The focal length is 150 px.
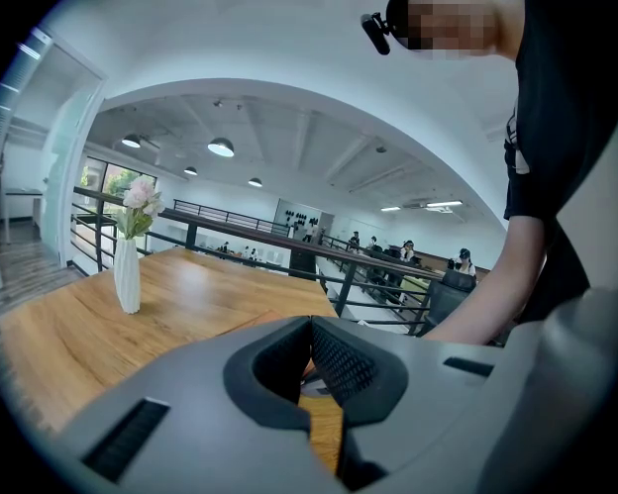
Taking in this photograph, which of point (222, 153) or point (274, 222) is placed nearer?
point (222, 153)

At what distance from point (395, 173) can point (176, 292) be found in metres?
5.254

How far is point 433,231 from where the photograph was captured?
14.853 feet

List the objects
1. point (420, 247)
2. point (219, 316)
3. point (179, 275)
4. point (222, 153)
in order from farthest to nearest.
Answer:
point (420, 247), point (222, 153), point (179, 275), point (219, 316)

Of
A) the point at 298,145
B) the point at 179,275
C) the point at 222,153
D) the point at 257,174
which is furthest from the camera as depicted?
the point at 257,174

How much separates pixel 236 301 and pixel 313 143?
187.74 inches

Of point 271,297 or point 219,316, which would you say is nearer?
point 219,316

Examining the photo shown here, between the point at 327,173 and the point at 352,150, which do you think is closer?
the point at 352,150

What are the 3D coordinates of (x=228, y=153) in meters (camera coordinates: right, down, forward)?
(-1.588, -1.825, 2.440)

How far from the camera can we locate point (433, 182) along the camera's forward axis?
11.369ft

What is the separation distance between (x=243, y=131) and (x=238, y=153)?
1431mm

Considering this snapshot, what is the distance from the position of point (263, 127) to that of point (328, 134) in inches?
73.16

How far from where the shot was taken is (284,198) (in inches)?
230.88

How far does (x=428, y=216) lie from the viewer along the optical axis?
475.8cm

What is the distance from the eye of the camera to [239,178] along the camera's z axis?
5439 millimetres

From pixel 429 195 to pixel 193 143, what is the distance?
28.810ft

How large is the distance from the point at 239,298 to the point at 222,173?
653.8 centimetres

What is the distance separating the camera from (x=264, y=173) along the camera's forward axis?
5.537m

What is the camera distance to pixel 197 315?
390mm

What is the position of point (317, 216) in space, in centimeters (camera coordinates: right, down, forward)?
(35.1, -128.5, 614.3)

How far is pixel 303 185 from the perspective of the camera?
229.58 inches

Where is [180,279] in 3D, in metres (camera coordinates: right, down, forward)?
(-0.554, 0.144, 0.525)

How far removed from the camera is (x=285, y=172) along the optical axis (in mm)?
5633
